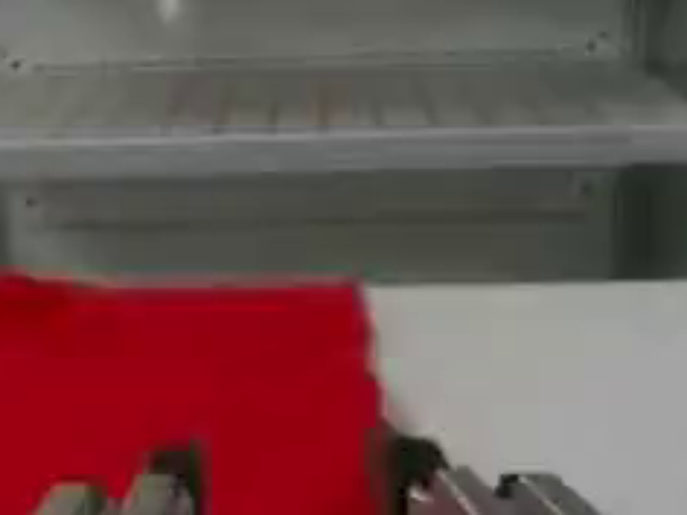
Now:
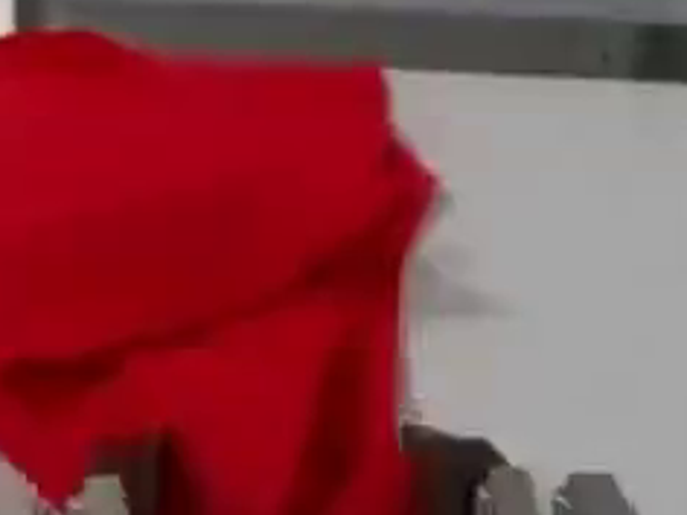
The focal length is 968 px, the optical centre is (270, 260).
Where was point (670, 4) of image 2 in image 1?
[654, 144]
